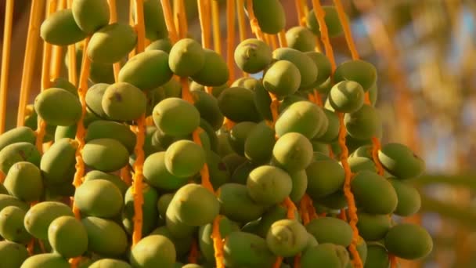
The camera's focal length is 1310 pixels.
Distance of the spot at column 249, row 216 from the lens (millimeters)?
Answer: 720 millimeters
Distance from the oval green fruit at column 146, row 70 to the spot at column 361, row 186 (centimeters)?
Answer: 14.0 centimeters
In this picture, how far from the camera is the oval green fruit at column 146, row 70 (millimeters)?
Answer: 744 millimeters
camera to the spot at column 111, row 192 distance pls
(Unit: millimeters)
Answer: 711 millimeters
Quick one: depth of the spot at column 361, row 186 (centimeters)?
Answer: 75.3 centimeters
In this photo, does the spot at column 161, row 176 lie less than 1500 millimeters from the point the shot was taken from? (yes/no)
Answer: yes
